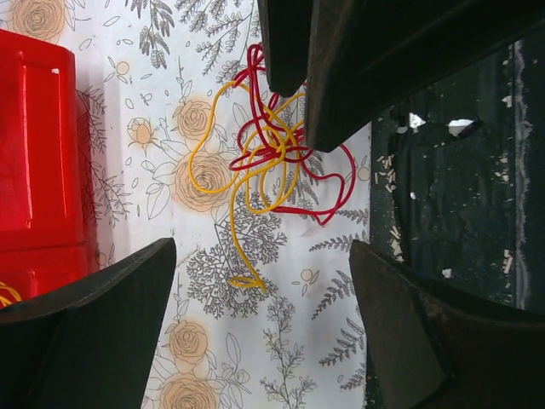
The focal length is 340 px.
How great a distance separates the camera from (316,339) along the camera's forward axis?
0.21m

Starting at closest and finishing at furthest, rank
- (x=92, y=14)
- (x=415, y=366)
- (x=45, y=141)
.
1. (x=415, y=366)
2. (x=45, y=141)
3. (x=92, y=14)

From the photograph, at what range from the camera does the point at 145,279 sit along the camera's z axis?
0.369 ft

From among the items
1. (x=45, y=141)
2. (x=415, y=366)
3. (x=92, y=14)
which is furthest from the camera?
(x=92, y=14)

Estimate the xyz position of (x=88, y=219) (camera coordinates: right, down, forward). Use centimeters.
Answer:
(-12.2, 0.8, 22.9)

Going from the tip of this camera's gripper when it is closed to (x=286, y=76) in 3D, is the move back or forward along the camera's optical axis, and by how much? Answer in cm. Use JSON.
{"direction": "back", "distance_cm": 1.8}

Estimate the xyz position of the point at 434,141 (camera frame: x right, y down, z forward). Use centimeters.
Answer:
(10.7, -4.2, 21.0)

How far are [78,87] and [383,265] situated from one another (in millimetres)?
234

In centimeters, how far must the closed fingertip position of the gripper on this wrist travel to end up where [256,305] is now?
8.0

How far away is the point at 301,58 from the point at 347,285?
139 millimetres

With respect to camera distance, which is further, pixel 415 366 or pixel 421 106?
pixel 421 106

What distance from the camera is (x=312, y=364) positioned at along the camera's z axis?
21.0 cm

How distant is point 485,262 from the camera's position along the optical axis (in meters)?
0.20

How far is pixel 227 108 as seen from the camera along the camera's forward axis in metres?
0.22

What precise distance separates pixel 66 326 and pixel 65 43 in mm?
240

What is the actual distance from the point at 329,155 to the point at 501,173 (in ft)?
0.35

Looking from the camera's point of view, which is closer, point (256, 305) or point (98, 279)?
point (98, 279)

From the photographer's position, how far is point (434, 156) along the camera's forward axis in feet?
0.69

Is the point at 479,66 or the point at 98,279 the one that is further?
the point at 479,66

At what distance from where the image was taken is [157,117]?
0.740 feet

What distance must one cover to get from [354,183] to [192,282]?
4.85 inches

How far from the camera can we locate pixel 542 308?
19.6cm

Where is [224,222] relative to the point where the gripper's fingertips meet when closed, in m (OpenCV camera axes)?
(-0.026, -0.008, 0.069)

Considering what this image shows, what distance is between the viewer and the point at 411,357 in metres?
0.09

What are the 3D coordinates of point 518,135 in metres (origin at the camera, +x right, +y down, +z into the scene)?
(0.154, -0.044, 0.201)

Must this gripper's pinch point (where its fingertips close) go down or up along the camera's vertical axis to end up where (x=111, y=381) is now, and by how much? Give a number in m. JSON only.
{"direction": "down", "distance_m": 0.028}

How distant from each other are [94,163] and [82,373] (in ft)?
0.61
